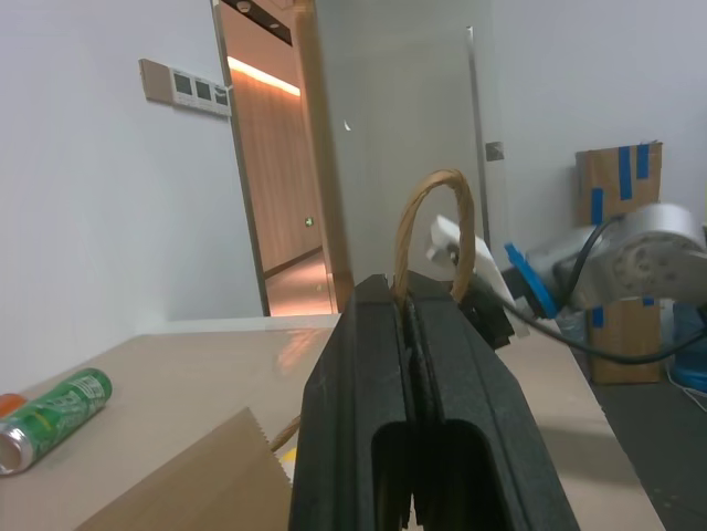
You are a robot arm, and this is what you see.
**Question:** Judging from the image, how far is pixel (517, 289) from pixel (491, 312) in mm?
**Answer:** Approx. 35 mm.

**Question:** Quick one: depth of pixel (491, 312) in mm?
**Answer:** Approx. 314 mm.

**Question:** Looking at this photo, what's the depth of pixel (597, 433) in mm?
**Answer:** Approx. 360 mm.

**Question:** Guess how far pixel (396, 323) is from the lens. [mm]
**Answer:** Approx. 73 mm.

**Question:** Under 200 mm from the camera, pixel (570, 238)?
**Answer:** No.

**Question:** Which sits further from the lens, pixel (517, 289) or pixel (166, 318)?
**Answer:** Pixel (166, 318).

**Question:** I need to know: is pixel (453, 355) over 100 mm from the camera?
**Answer:** No.

